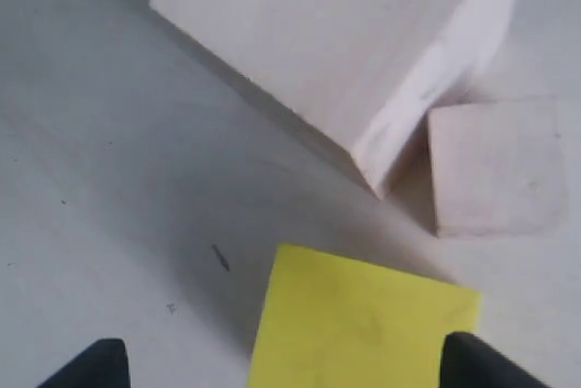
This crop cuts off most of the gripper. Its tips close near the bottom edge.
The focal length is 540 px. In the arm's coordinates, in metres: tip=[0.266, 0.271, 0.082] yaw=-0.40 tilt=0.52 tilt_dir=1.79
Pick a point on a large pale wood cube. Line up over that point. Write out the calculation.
Large pale wood cube: pixel (357, 56)
Where the gripper would land: (325, 347)
Error right in the image ≈ 0.011 m
Error up in the image ≈ 0.080 m
Image right, in the arm's axes = (cos(yaw), sin(yaw)) = (cos(-0.40), sin(-0.40)) = (0.921, -0.389)
Image up, in the arm's axes = (-sin(yaw), cos(yaw)) = (0.389, 0.921)
Move = error right × image right + error up × image up = 0.011 × (0.921, -0.389) + 0.080 × (0.389, 0.921) = (0.041, 0.069) m
New position = tip + move = (0.266, 0.271) + (0.041, 0.069) = (0.307, 0.340) m
Length of the move = √(0.041² + 0.069²) = 0.080 m
Already lined up (within 0.02 m)? 0.080 ≥ 0.02, so no
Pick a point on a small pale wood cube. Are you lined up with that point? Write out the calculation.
Small pale wood cube: pixel (498, 174)
Where the gripper would land: (325, 347)
Error right in the image ≈ 0.049 m
Error up in the image ≈ 0.054 m
Image right, in the arm's axes = (cos(yaw), sin(yaw)) = (cos(-0.40), sin(-0.40)) = (0.921, -0.389)
Image up, in the arm's axes = (-sin(yaw), cos(yaw)) = (0.389, 0.921)
Move = error right × image right + error up × image up = 0.049 × (0.921, -0.389) + 0.054 × (0.389, 0.921) = (0.066, 0.031) m
New position = tip + move = (0.266, 0.271) + (0.066, 0.031) = (0.332, 0.302) m
Length of the move = √(0.066² + 0.031²) = 0.073 m
Lined up (within 0.02 m)? 0.073 ≥ 0.02, so no
